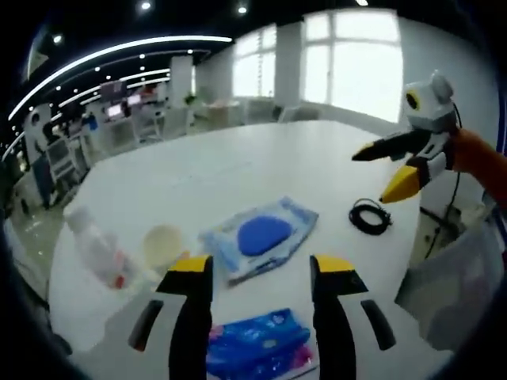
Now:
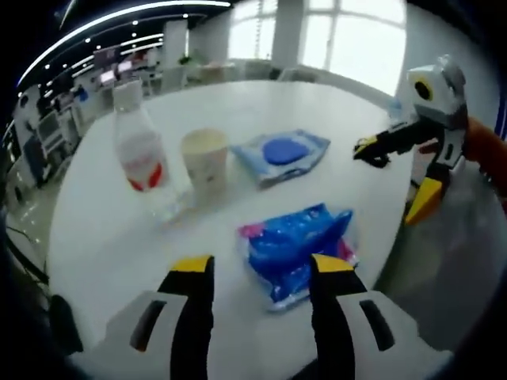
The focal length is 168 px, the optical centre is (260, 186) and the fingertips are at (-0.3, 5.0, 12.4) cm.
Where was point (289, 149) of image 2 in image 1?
[268, 232]
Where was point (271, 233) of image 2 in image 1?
[228, 339]
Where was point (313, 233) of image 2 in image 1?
[272, 342]
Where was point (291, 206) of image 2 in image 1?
[257, 308]
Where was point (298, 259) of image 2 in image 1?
[256, 361]
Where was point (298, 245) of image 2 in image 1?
[256, 351]
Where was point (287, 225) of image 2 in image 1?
[248, 331]
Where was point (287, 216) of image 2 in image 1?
[250, 320]
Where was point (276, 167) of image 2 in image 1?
[248, 259]
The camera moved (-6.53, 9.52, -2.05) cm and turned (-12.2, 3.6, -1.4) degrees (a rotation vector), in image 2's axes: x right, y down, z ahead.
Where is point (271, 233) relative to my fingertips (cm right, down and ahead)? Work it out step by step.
In image 1: (228, 339)
Lens distortion: too large to triangulate
Depth by eye ≈ 18.6 cm
Right of the camera ≈ 1.3 cm
Down from the camera ≈ 5.5 cm
Offset = (right, down, depth) − fingertips = (1.3, 5.5, 18.6) − (-0.3, 5.0, 12.4) = (1.6, 0.5, 6.2) cm
Between the fingers? no
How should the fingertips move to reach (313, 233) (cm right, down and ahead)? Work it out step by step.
In image 1: (272, 342)
Lens distortion: noticeable, but triangulation still works here
With the camera's turn undone = (272, 342) rotated by (12.2, -3.6, 1.4) degrees = (258, 286)
Shift in x = 258 − 313 = -55 px
Pixels from centre = 258 − 260 = -2 px
Depth = (focal length × move right − pixels from centre × move ahead) / shift = (168 × (-6.53) − (-2) × (-2.05)) / (-55) = (-1097.04 − 4.1) / (-55) = -1101.14 / (-55) = 20.0 cm
Right of the camera ≈ 6.7 cm
Down from the camera ≈ 6.0 cm
Offset = (right, down, depth) − fingertips = (6.7, 6.0, 20.0) − (-0.3, 5.0, 12.4) = (7.0, 1.0, 7.6) cm
Between the fingers? no
